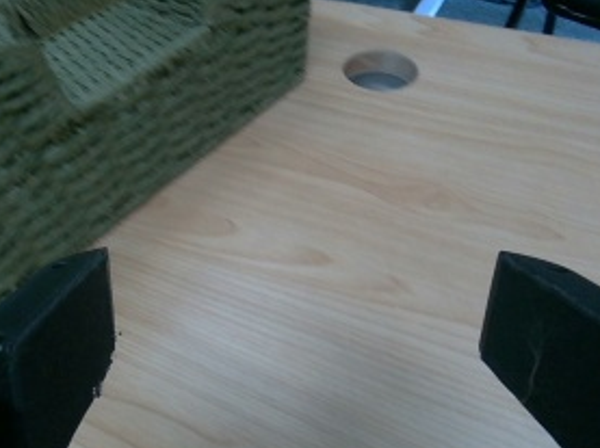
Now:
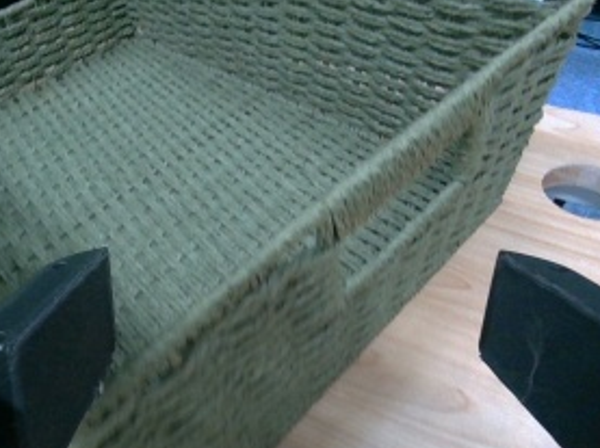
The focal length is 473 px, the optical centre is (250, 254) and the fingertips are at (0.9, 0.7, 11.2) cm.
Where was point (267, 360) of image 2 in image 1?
out of view
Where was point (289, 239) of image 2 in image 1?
out of view
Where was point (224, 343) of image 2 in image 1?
out of view
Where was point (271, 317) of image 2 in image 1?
out of view
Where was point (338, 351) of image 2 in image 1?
[106, 179]
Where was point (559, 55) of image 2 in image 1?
out of view
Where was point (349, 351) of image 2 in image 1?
[129, 188]
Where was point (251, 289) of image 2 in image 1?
out of view
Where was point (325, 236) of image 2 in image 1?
[12, 24]
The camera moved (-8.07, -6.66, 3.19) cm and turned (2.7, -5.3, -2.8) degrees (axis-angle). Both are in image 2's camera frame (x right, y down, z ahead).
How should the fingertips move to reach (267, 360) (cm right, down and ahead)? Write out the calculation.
In image 1: out of view, so can't triangulate
Estimated depth: about 14.5 cm
Right of the camera = (x - centre x) * depth / focal length = (267 - 250) * 14.5 / 473 = 0.5 cm
Down from the camera = (y - centre y) * depth / focal length = (360 - 254) * 14.5 / 473 = 3.2 cm
Offset = (right, down, depth) - fingertips = (0.5, 3.2, 14.5) - (0.9, 0.7, 11.2) = (-0.4, 2.5, 3.3) cm
Between the fingers? no
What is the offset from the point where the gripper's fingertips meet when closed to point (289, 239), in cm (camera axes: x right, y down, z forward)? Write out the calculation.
In image 1: out of view, so can't triangulate
Estimated depth: about 12.2 cm
Right of the camera = (x - centre x) * depth / focal length = (289 - 250) * 12.2 / 473 = 1.0 cm
Down from the camera = (y - centre y) * depth / focal length = (239 - 254) * 12.2 / 473 = -0.4 cm
Offset = (right, down, depth) - fingertips = (1.0, -0.4, 12.2) - (0.9, 0.7, 11.2) = (0.1, -1.1, 1.0) cm
Between the fingers? maybe
